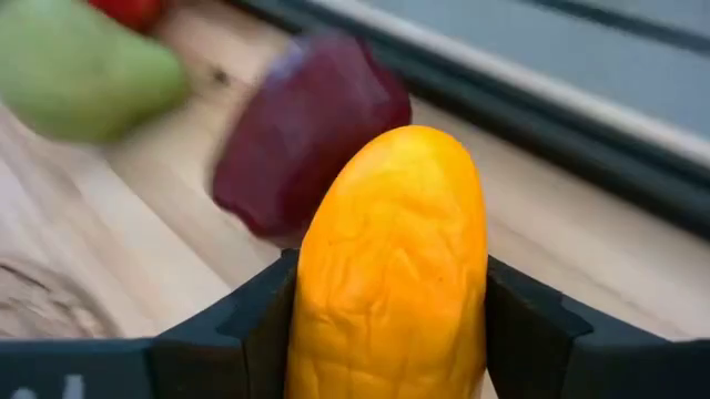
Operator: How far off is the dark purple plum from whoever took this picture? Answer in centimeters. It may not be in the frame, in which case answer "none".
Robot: About 12.2 cm
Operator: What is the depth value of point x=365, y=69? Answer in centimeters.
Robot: About 12.9 cm
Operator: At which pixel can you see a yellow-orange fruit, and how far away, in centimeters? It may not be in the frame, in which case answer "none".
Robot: x=387, y=266, 7.7 cm
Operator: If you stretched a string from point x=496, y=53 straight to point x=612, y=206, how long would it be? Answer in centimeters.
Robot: About 9.1 cm
